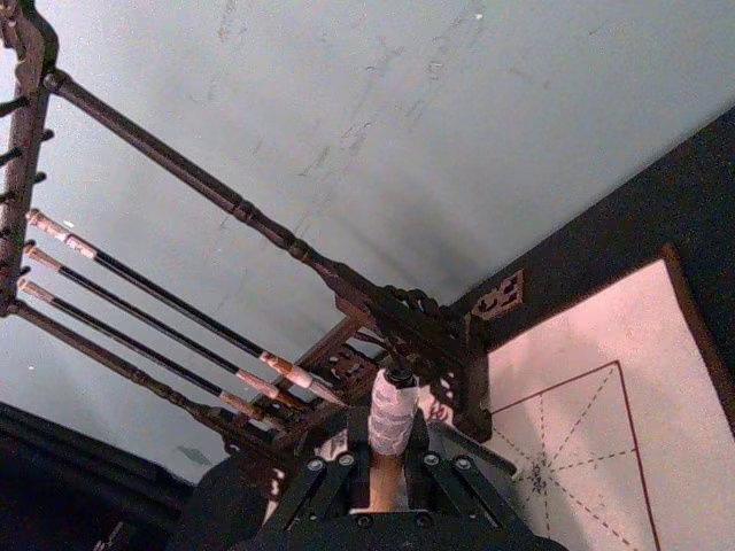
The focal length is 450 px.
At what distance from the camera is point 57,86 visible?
243 millimetres

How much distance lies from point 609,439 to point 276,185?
12.05 inches

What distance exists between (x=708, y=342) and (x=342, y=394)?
0.815 feet

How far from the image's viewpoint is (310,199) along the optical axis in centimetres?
39.5

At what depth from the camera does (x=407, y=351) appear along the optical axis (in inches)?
11.56

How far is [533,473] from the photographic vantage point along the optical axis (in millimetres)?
241

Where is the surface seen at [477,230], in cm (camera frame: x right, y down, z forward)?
(9.4, -3.8, 37.8)

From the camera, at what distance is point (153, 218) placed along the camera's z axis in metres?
0.456

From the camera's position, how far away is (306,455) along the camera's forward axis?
0.475 meters

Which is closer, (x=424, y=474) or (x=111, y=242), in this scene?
(x=424, y=474)

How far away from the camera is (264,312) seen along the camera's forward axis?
520 millimetres

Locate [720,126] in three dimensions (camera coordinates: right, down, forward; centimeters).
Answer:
(21.3, -9.0, 26.8)

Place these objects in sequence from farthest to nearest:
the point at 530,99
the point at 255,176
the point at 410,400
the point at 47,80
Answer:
the point at 255,176 → the point at 530,99 → the point at 47,80 → the point at 410,400

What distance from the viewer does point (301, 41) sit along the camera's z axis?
306mm

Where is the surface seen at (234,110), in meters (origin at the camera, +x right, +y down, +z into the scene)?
(-0.102, -0.130, 0.353)

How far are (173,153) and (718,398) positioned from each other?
0.293 metres

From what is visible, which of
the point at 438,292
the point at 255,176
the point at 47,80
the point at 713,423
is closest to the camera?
the point at 713,423

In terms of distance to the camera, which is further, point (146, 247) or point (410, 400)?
point (146, 247)

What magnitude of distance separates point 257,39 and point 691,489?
0.347 meters

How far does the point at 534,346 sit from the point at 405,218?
151 millimetres

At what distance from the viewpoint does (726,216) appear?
0.763 ft

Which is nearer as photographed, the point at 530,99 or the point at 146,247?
the point at 530,99

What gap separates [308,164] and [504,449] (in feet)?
0.840
